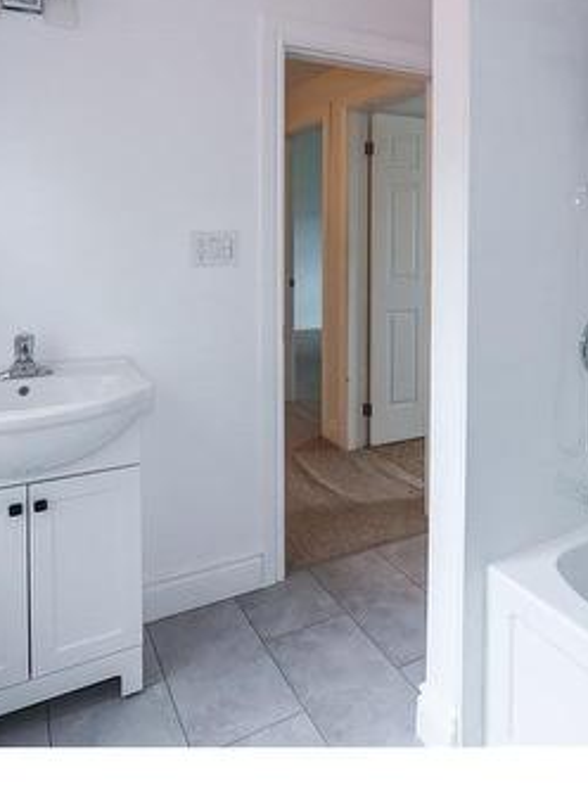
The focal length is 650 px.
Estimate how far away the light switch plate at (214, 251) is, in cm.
218.8
